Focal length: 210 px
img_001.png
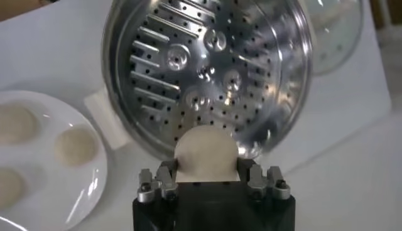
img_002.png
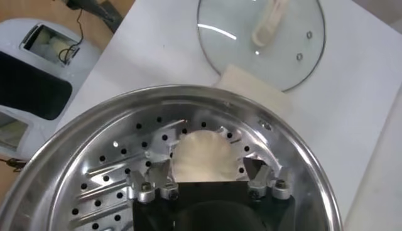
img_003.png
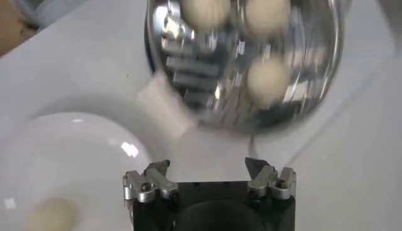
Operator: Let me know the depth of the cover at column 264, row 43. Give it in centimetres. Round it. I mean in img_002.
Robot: 41 centimeters
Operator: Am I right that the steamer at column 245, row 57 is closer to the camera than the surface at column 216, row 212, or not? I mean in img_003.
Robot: No
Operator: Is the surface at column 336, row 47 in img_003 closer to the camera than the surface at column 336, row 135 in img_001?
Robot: Yes
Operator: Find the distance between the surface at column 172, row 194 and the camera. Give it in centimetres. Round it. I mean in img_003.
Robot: 15 centimeters
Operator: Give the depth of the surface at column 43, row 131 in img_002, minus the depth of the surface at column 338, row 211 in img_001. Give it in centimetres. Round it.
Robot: 16 centimeters
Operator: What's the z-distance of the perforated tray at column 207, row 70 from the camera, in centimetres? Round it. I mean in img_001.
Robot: 35 centimeters
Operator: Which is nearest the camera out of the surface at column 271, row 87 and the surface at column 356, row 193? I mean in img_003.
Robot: The surface at column 271, row 87
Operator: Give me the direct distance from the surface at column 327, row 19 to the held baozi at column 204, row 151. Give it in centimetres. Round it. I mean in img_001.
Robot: 53 centimeters
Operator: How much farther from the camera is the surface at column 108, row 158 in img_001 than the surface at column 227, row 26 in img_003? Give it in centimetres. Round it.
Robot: 15 centimeters
